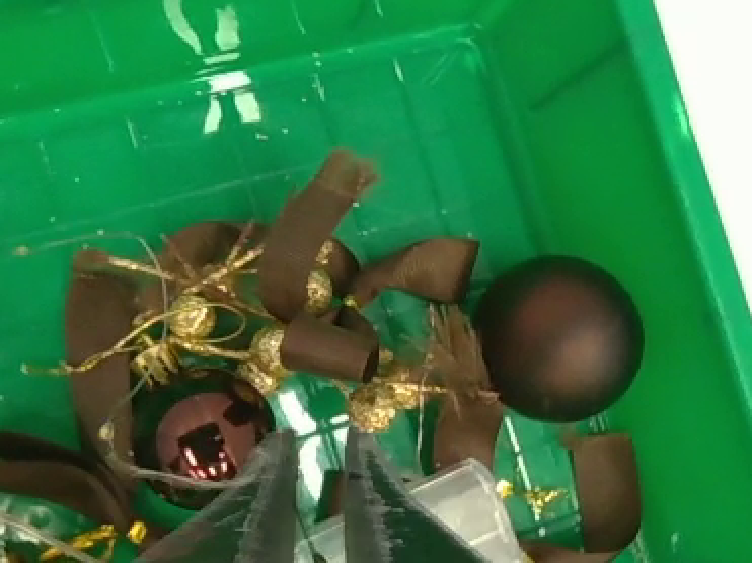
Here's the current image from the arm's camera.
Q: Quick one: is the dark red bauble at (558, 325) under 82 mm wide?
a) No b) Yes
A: b
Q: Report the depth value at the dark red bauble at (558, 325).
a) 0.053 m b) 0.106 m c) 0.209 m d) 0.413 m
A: c
